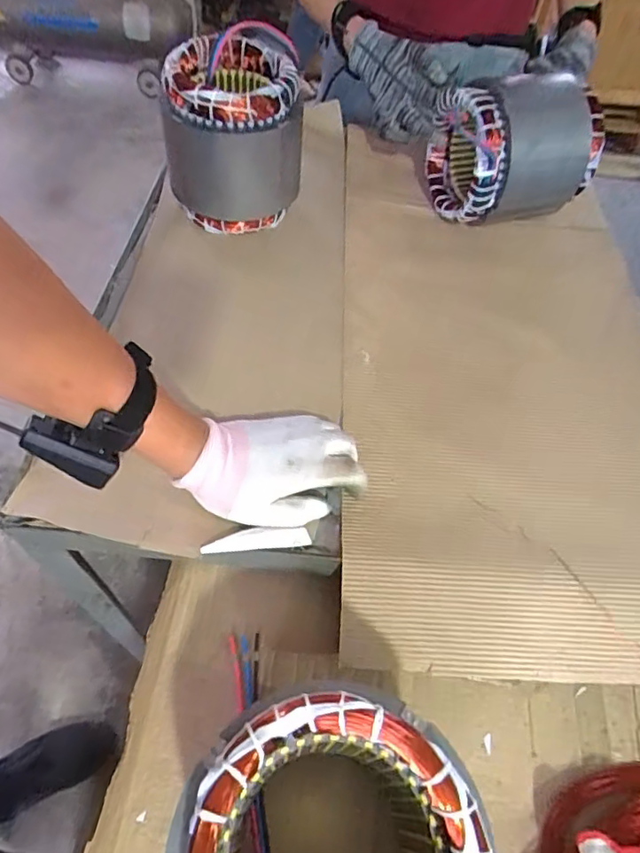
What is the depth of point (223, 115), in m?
0.558
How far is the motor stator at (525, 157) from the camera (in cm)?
67.1
